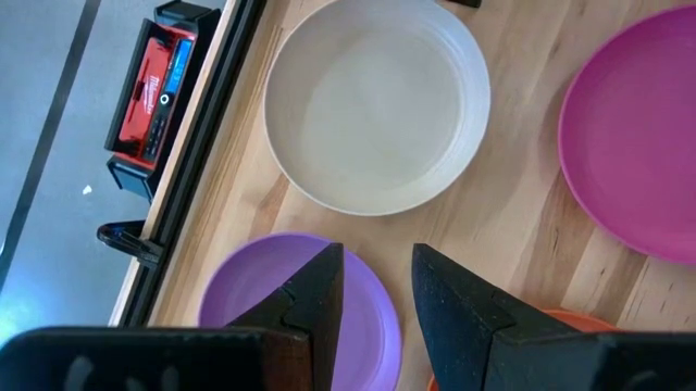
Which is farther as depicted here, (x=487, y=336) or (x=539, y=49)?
(x=539, y=49)

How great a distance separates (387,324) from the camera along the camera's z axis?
31.0 cm

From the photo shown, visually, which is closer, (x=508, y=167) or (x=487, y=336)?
(x=487, y=336)

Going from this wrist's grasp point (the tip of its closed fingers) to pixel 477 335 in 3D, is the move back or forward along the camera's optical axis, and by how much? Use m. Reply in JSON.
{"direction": "back", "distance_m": 0.046}

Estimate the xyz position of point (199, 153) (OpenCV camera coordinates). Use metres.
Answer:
(-0.156, -0.047, 0.363)

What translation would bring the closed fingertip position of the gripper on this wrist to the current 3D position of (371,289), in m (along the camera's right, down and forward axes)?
(0.009, 0.062, 0.206)

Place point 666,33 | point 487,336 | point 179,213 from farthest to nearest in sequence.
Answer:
point 179,213, point 666,33, point 487,336

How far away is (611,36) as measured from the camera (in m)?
0.272

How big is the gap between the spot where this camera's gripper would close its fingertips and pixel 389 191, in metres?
0.214

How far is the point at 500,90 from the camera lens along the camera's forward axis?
31.2cm

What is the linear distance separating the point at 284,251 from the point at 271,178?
0.075 metres

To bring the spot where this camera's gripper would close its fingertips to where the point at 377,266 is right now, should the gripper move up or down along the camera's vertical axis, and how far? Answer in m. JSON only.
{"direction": "down", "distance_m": 0.045}

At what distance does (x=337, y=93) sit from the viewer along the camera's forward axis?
34.1 cm

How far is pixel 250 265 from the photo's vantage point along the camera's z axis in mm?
340

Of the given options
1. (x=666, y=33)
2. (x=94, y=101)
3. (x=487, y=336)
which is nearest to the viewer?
(x=487, y=336)

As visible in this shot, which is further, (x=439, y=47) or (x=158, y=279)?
(x=158, y=279)

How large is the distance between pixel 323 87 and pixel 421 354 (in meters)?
0.268

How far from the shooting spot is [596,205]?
284 millimetres

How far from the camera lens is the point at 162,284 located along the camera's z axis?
378 millimetres

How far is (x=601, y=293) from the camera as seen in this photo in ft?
0.956

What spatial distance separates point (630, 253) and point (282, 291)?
1.072 feet

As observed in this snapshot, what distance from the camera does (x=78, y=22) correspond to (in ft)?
4.837

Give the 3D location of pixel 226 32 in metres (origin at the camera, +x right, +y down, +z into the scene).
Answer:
(-0.125, -0.169, 0.354)

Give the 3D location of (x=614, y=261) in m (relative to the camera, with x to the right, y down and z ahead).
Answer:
(0.220, 0.052, 0.290)

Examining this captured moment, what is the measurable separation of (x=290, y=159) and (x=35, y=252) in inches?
69.74

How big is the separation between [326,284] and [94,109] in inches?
69.76

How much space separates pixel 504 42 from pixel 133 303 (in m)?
0.450
